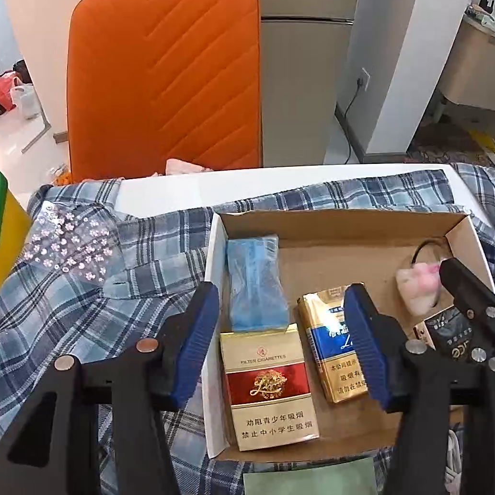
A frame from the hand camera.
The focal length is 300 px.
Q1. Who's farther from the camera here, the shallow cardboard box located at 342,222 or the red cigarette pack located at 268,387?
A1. The shallow cardboard box.

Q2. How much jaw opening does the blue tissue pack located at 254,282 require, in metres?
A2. 0.037 m.

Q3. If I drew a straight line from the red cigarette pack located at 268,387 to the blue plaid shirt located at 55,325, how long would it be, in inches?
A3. 6.7 in.

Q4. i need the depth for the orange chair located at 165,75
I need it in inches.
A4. 15.8 in.

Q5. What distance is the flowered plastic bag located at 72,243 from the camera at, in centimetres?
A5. 22.2 cm.

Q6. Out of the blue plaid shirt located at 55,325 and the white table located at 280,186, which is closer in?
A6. The blue plaid shirt.

